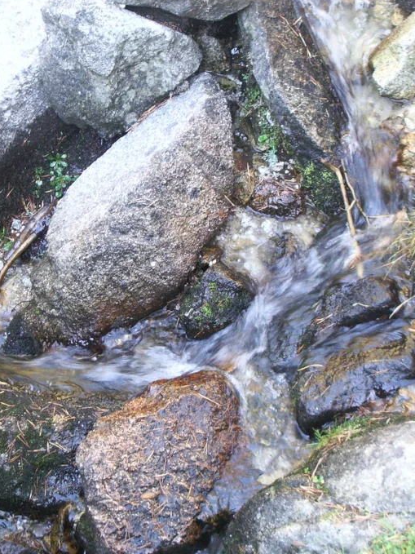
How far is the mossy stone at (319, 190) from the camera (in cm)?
316.0
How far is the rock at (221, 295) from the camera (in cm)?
302.0
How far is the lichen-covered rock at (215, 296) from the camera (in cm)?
302.0
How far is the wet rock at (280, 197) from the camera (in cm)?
316.0
